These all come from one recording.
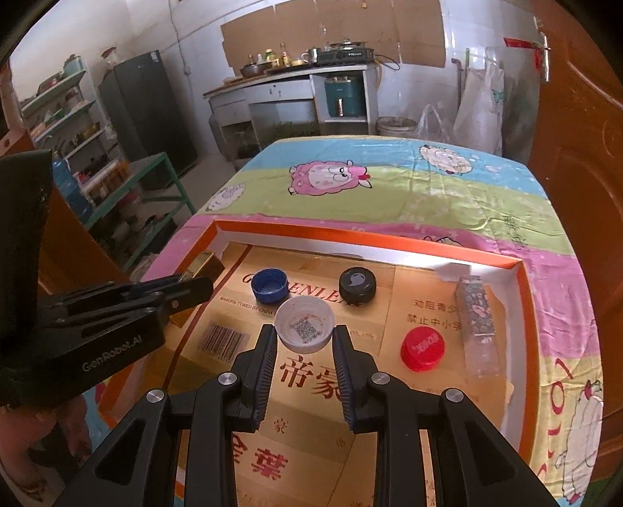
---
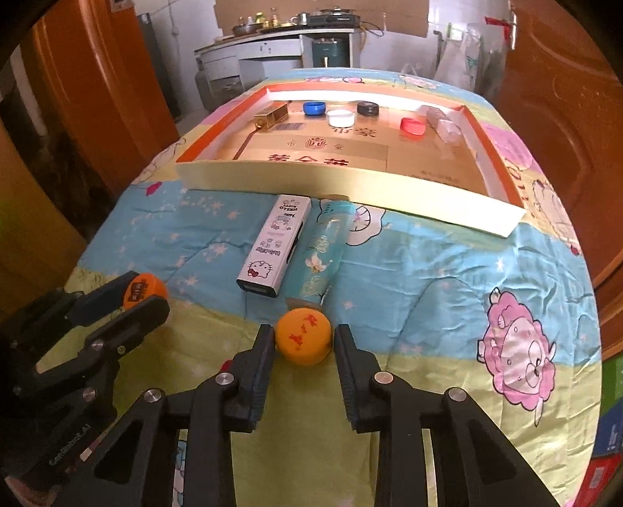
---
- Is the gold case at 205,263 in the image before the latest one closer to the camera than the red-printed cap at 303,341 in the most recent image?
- no
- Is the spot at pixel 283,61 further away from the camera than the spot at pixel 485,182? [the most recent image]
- yes
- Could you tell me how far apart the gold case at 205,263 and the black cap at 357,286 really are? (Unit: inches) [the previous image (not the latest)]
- about 4.5 inches
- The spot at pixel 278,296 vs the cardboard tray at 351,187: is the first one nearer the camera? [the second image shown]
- yes
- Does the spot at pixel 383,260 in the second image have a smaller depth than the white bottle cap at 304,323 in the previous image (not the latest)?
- no
